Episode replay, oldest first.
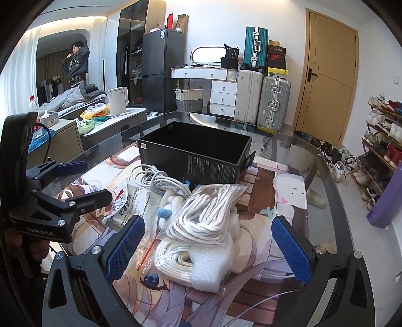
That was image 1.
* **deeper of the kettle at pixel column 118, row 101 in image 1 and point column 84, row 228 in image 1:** The kettle at pixel column 118, row 101 in image 1.
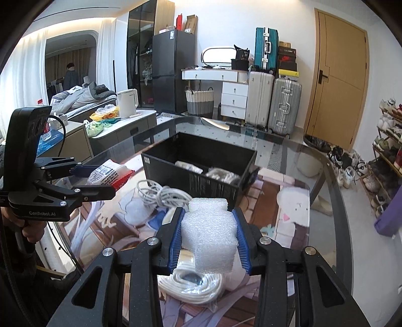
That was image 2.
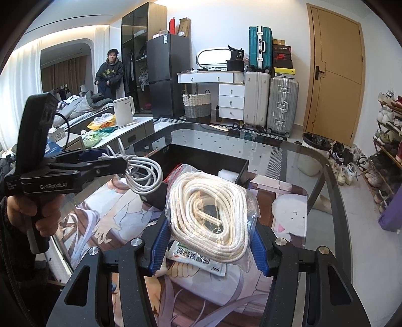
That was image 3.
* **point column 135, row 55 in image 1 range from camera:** 1891 mm.
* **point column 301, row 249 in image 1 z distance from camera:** 65 mm.
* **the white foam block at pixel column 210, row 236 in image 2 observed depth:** 87 mm.
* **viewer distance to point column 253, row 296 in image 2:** 137 mm.
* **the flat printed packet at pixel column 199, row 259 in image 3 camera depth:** 187 mm.
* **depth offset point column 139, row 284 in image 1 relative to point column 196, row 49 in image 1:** -1692 mm.
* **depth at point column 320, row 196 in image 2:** 290 mm.
